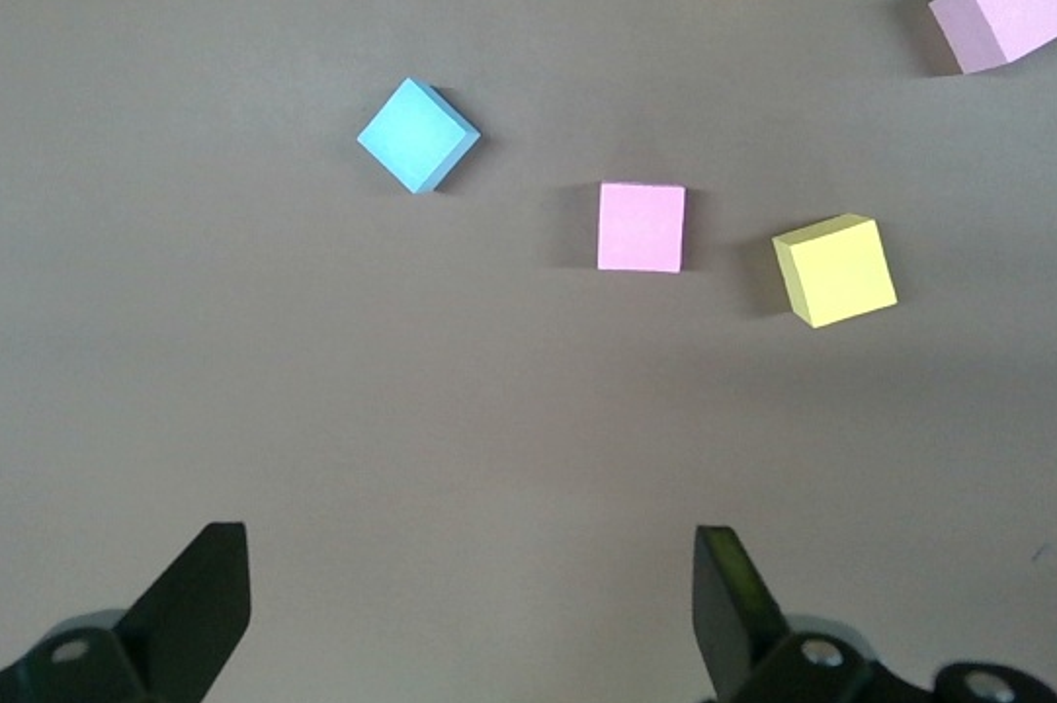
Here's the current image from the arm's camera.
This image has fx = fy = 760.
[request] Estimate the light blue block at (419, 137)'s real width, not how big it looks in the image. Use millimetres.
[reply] 65 millimetres
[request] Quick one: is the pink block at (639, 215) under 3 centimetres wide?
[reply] No
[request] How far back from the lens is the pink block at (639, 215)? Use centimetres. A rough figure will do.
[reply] 55 centimetres
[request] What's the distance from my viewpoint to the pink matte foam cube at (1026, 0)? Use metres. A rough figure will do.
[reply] 0.49 metres
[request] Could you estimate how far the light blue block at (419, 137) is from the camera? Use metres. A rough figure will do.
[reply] 0.55 metres
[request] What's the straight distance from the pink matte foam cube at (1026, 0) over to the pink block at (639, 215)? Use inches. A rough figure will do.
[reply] 11 inches
